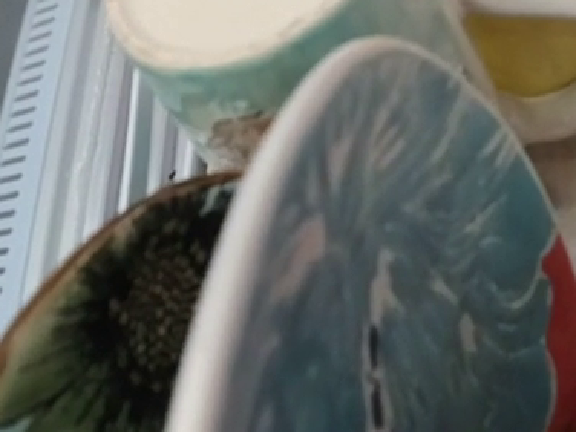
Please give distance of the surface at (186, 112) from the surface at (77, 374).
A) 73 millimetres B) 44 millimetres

A

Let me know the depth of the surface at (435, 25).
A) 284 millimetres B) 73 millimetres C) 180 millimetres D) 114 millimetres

C

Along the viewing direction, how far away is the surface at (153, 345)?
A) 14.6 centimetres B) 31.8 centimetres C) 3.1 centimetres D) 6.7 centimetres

A

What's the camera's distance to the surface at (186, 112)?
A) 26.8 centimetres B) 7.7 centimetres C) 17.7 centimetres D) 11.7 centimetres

C

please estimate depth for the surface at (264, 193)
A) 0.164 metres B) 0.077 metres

B

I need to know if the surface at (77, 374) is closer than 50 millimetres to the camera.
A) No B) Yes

A

